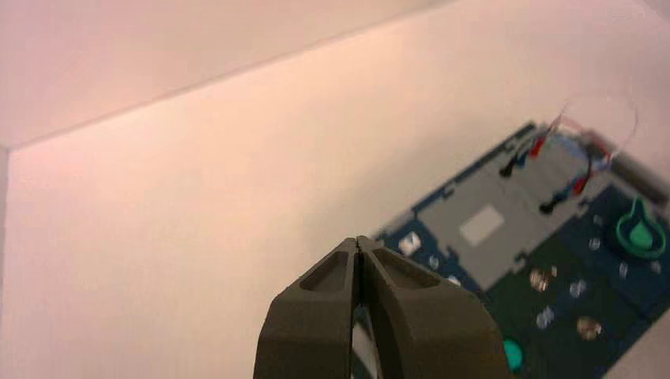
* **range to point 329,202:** 47 centimetres
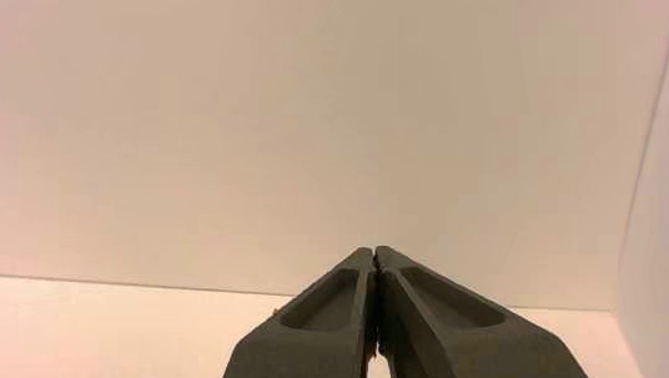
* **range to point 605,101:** 52 centimetres
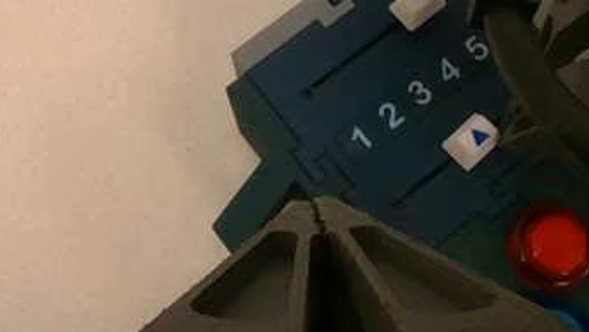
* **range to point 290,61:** 30 centimetres
